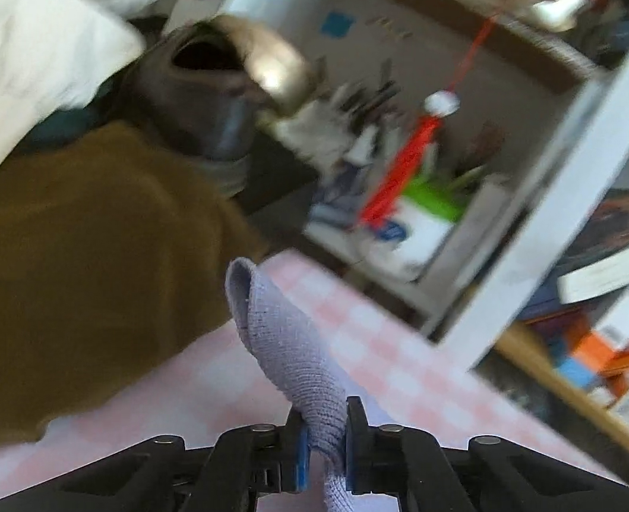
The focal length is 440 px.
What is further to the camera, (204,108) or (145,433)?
(204,108)

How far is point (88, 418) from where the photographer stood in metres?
0.18

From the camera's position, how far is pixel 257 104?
295 mm

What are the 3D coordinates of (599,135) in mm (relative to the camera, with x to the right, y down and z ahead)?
(226, -103, 295)

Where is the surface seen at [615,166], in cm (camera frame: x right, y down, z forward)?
(24.2, -8.0, 29.6)

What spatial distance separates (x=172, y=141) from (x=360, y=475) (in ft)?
0.85

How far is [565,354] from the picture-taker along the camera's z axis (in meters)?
0.39

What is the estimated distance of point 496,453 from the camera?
0.266 ft

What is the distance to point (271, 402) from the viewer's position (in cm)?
24.8

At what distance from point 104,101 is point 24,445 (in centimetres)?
25.6

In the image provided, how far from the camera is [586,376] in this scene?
37.4 cm

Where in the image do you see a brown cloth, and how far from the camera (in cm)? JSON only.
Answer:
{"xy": [51, 277], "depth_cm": 17.3}

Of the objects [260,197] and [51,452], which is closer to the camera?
[51,452]

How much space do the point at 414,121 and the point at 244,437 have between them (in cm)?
51.6

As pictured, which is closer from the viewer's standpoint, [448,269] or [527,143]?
[448,269]

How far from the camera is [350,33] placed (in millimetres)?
636

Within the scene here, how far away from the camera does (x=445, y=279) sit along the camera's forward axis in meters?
0.46

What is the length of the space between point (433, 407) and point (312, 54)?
1.853 feet
